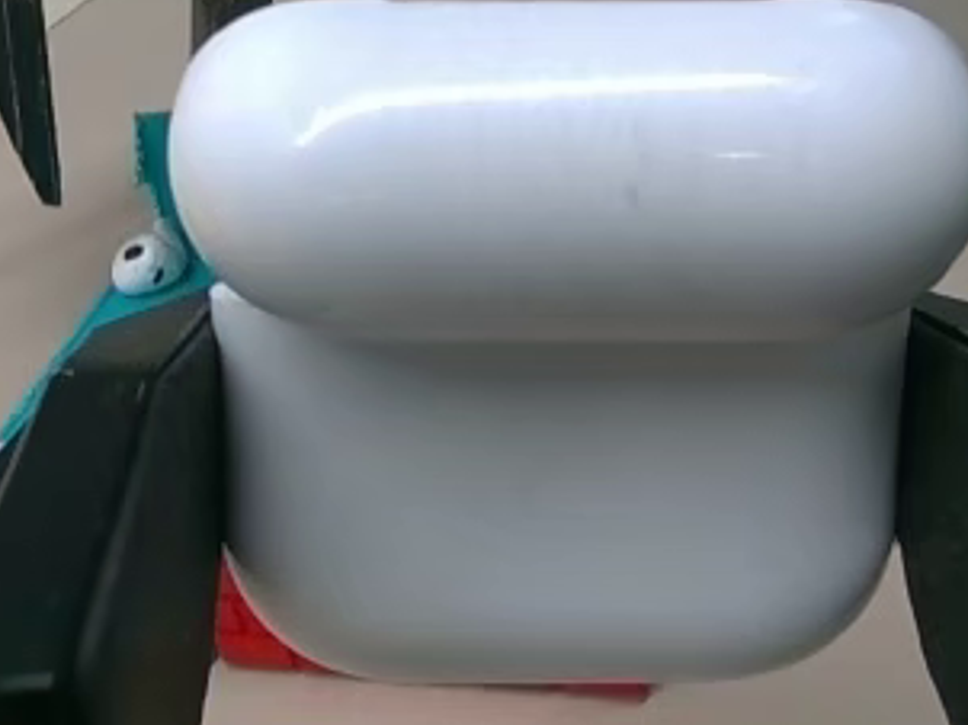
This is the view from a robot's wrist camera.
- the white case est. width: 47 mm.
